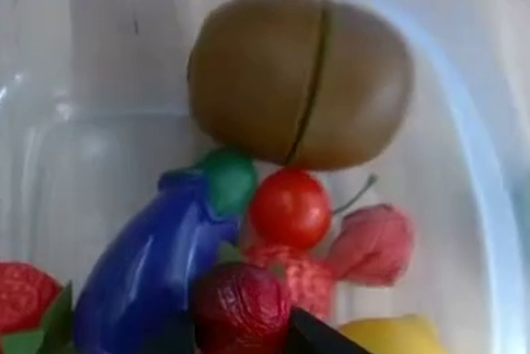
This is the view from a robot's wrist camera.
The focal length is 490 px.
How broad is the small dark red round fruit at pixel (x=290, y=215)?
2.3 cm
